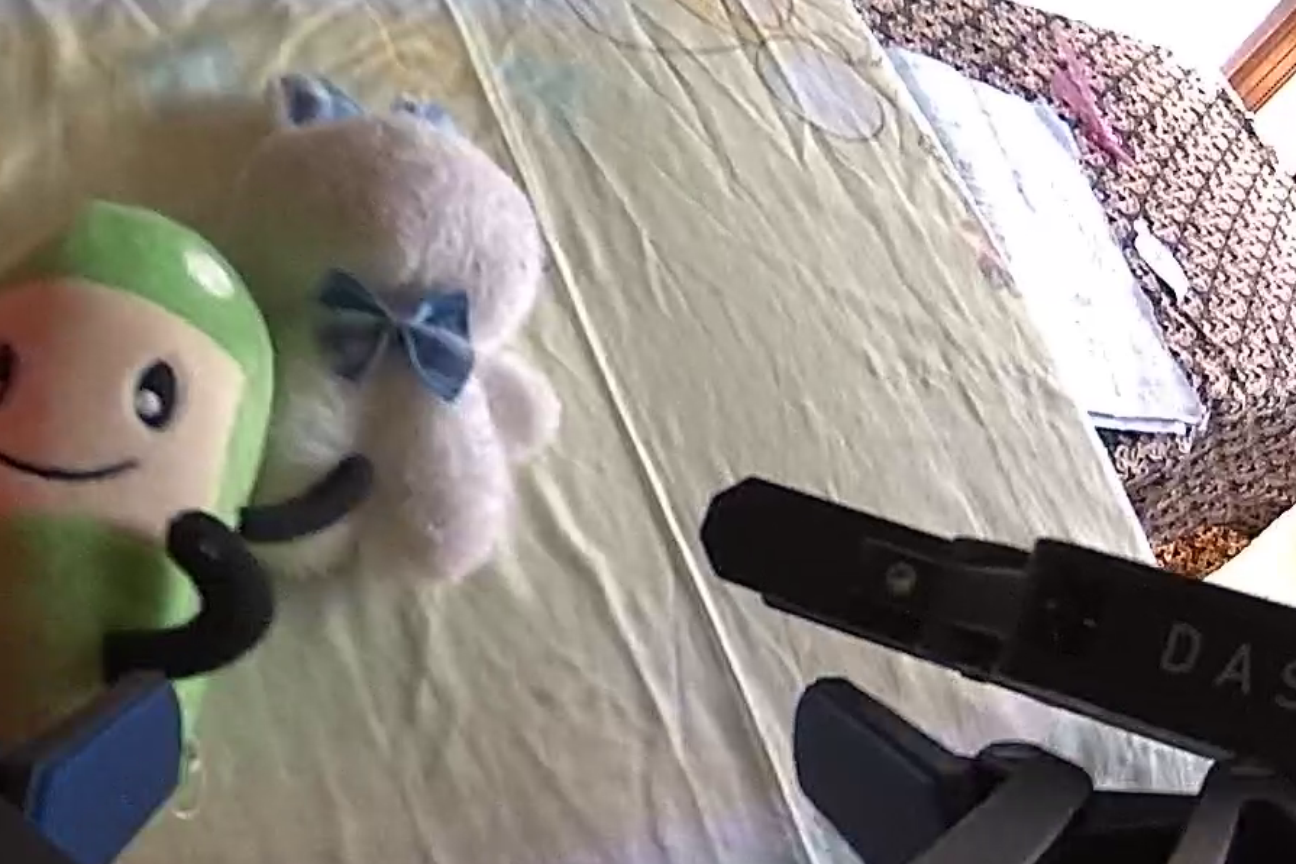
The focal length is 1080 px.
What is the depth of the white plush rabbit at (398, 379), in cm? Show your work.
True size ≈ 11.0 cm
Opposite edges: (372, 114), (417, 574)
Apparent size = √((417 − 372)² + (574 − 114)²) = 462 px
Distance = focal length × true size / apparent size = 1080 × 11.0 / 462 = 25.7 cm
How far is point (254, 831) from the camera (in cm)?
22.9
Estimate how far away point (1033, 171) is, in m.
0.689
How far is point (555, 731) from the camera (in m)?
0.265
